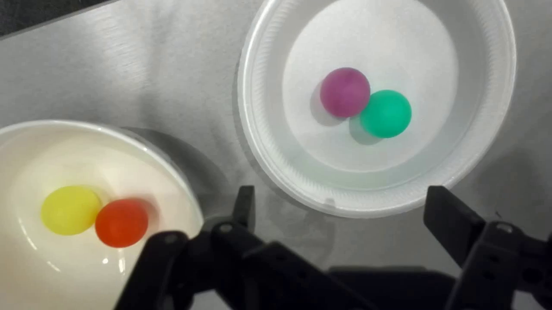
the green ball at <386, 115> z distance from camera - 253 mm
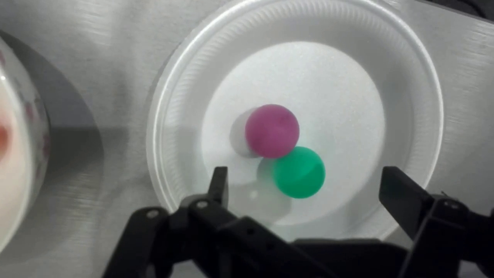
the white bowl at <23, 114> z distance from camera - 132 mm
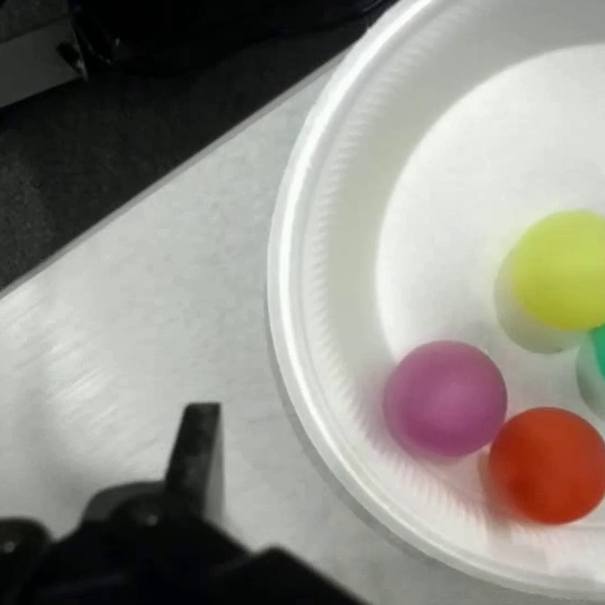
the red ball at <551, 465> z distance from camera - 258 mm
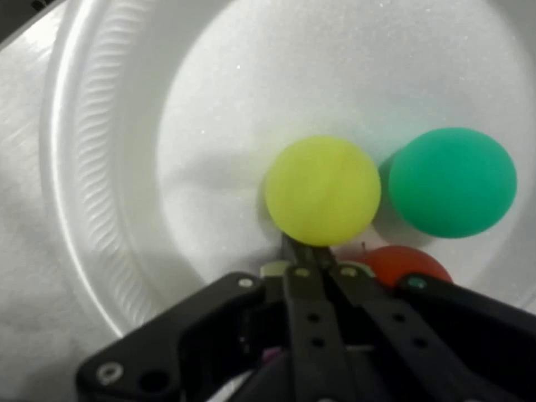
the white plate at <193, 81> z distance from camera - 155 mm
